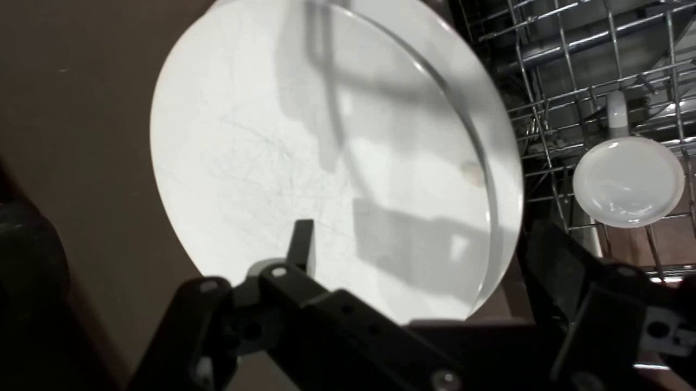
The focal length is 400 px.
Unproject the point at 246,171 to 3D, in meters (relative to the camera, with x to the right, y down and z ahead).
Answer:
(-0.059, -0.014, 0.227)

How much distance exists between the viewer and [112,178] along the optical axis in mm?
337

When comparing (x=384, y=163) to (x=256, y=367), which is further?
(x=256, y=367)

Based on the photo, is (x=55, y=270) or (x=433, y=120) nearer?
(x=433, y=120)

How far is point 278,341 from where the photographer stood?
11.6 centimetres

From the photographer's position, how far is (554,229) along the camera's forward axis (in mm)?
145

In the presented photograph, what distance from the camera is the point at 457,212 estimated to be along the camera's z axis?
169 millimetres

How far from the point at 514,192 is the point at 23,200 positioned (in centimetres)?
51.1

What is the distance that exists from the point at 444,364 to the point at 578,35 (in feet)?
1.374

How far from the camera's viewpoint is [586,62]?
1.322 ft

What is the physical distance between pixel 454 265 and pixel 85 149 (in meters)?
0.325

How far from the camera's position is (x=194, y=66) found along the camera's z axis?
0.211 m

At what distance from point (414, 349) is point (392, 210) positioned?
11.3 cm

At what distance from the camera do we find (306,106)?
187mm

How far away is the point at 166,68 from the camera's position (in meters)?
0.223

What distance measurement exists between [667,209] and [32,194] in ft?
2.027

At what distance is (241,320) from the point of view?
110 mm

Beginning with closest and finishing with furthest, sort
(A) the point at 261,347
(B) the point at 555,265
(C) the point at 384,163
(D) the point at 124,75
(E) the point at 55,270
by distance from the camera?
(A) the point at 261,347 < (B) the point at 555,265 < (C) the point at 384,163 < (D) the point at 124,75 < (E) the point at 55,270

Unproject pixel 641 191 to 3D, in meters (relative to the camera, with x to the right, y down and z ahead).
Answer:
(0.250, -0.004, 0.342)

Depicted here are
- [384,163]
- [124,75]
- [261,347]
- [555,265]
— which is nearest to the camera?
[261,347]

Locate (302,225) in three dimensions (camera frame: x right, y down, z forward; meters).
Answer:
(-0.018, 0.011, 0.149)

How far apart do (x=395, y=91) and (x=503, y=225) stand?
0.228 ft

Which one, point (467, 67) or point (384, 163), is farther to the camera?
point (384, 163)
